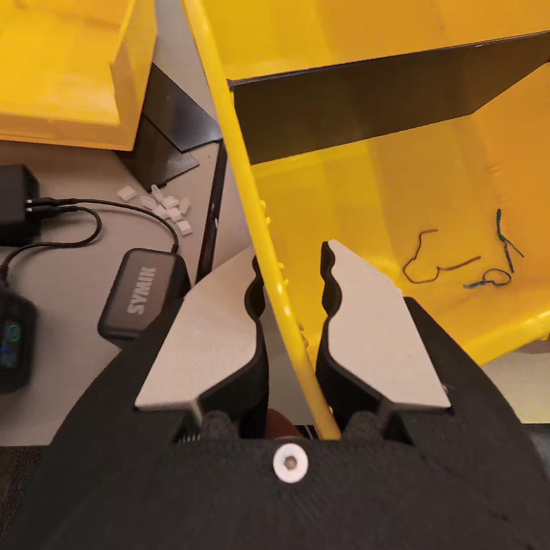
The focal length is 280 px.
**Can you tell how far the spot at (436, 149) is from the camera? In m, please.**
0.187

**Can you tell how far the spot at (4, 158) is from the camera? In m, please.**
0.314

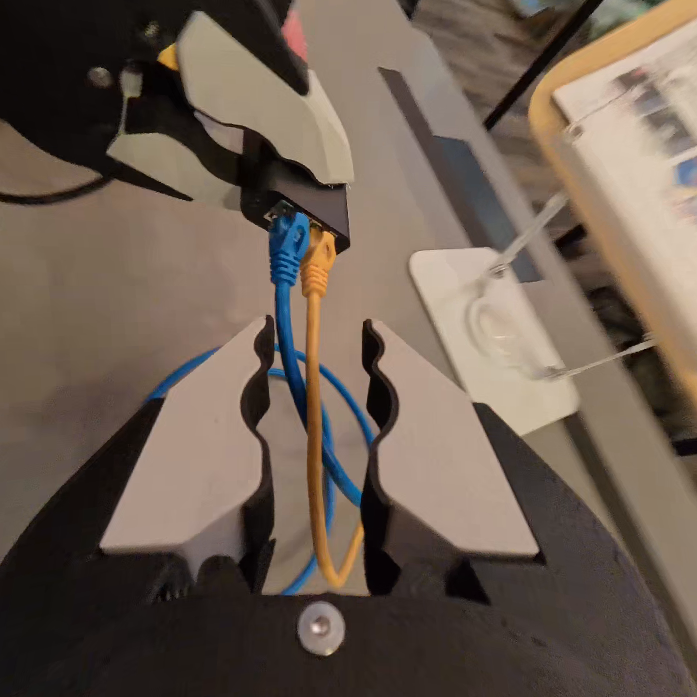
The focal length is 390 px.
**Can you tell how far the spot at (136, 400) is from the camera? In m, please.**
0.253

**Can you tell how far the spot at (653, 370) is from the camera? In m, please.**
2.011

